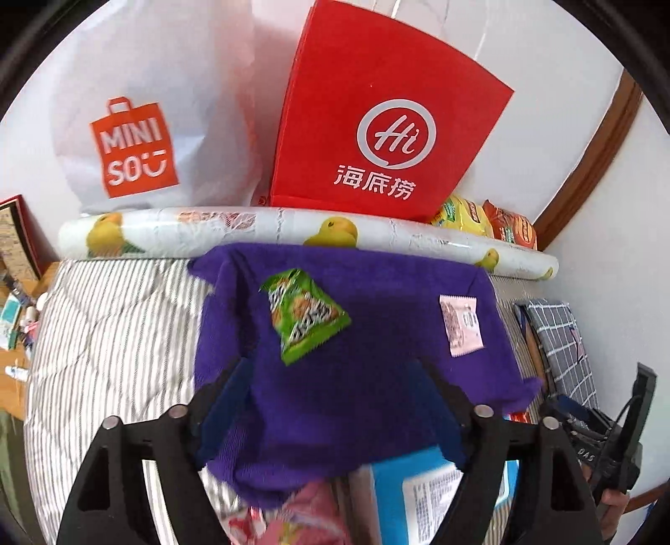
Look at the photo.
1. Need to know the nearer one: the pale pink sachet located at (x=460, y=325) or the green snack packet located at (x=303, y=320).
the green snack packet
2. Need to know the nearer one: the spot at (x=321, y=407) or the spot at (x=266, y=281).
the spot at (x=321, y=407)
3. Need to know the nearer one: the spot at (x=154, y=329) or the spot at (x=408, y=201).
the spot at (x=154, y=329)
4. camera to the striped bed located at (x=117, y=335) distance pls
7.3 in
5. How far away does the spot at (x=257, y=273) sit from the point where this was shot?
9.8 in
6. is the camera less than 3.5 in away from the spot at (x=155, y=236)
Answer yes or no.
no
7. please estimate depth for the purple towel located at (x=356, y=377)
9.0 in
